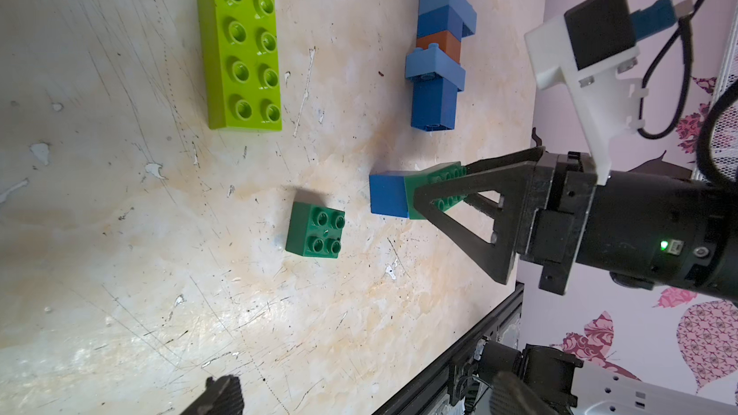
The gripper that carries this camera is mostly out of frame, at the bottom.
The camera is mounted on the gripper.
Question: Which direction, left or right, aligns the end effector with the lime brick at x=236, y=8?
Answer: left

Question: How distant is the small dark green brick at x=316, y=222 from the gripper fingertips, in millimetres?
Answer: 109 mm

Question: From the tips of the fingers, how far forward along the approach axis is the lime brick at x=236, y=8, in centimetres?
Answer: 10.4 cm

